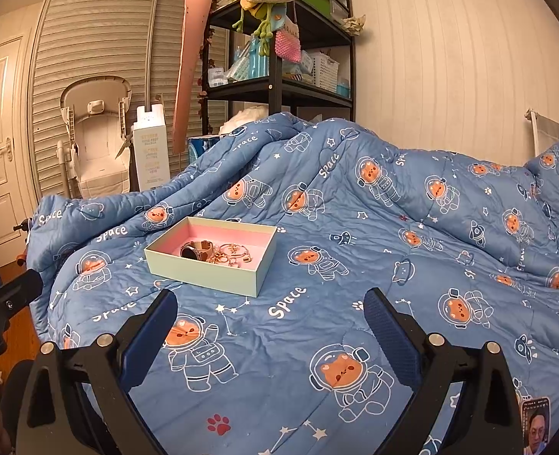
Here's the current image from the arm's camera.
the blue space-bear quilt at <347, 244>–the spot at <424, 208> distance: 9.1 inches
distance from the spot at <158, 34> to the watch at <190, 251>: 69.8 inches
real distance the shallow pale green box at <207, 273> to the spot at <247, 299>: 2.8 inches
depth of the shallow pale green box at <207, 273>: 13.2 inches
the blue space-bear quilt at <347, 244> distance from lens: 19.1 inches
Euclidean the spot at <386, 266>–the spot at <91, 307>: 19.6 inches
more remote of the watch at <190, 251> and the spot at <424, 208>: The spot at <424, 208>
